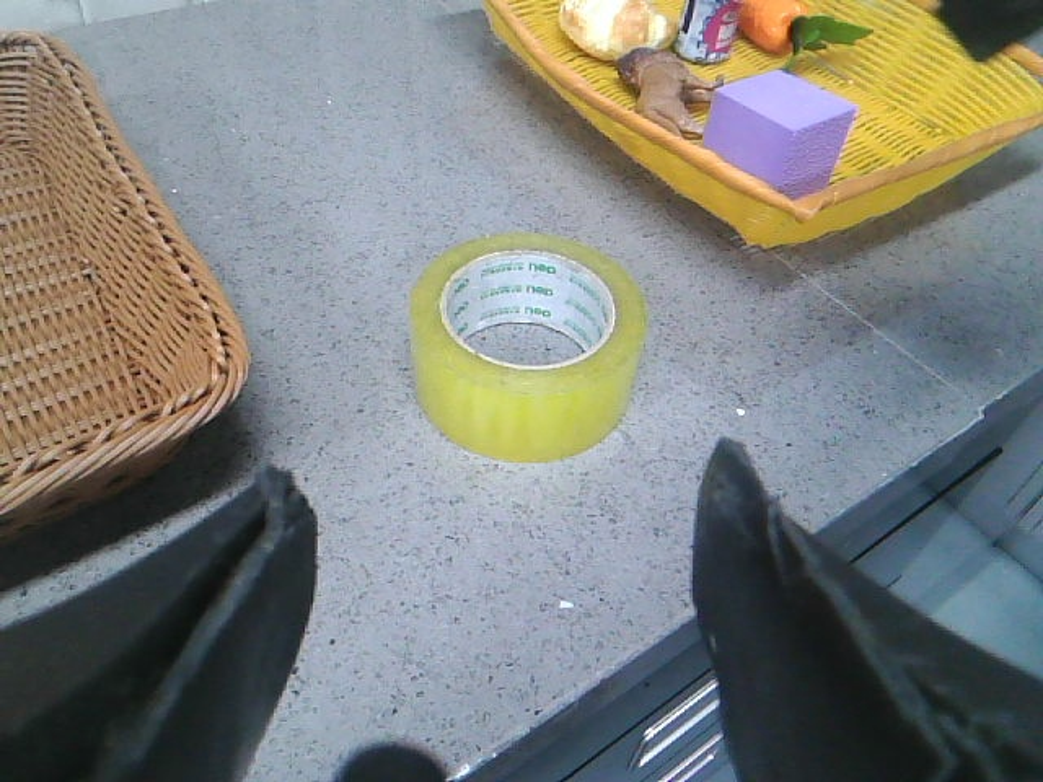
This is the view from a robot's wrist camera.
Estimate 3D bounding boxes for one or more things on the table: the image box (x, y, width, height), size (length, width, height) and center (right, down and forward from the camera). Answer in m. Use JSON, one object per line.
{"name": "yellow tape roll", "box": [411, 233, 236, 228], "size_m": [0.106, 0.105, 0.047], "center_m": [0.002, -0.021, 0.385]}

